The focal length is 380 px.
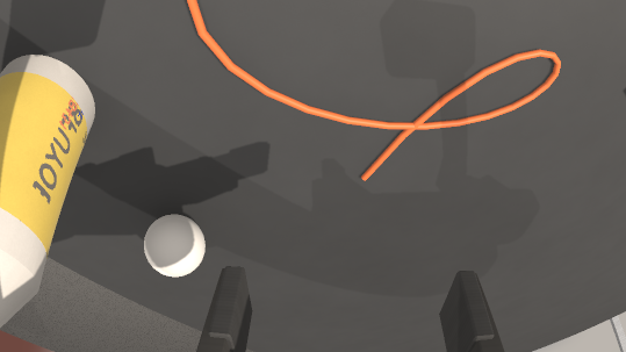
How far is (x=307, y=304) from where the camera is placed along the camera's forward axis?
1.331 feet

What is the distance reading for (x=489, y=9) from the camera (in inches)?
6.23

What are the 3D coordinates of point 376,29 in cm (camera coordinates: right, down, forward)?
(2.9, -6.7, 16.5)

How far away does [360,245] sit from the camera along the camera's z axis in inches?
12.36

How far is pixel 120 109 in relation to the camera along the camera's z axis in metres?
0.181

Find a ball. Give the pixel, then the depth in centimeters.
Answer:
(174,245), 22.6 centimeters

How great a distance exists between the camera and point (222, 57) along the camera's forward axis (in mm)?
163

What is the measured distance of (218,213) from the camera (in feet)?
0.848

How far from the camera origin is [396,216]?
0.937ft

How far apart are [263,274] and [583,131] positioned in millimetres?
294

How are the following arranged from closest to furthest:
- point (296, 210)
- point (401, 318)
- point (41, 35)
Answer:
point (41, 35) → point (296, 210) → point (401, 318)

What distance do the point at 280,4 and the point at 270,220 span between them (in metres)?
0.160

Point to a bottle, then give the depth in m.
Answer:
(4, 203), 0.104 m

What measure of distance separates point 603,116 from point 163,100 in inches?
11.41

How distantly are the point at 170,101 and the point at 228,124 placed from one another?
3.4 centimetres

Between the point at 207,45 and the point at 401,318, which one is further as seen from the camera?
the point at 401,318

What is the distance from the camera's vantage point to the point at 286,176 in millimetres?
236

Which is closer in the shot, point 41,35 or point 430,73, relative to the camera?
point 41,35

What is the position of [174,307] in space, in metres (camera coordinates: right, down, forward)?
(-0.152, 0.143, 0.383)
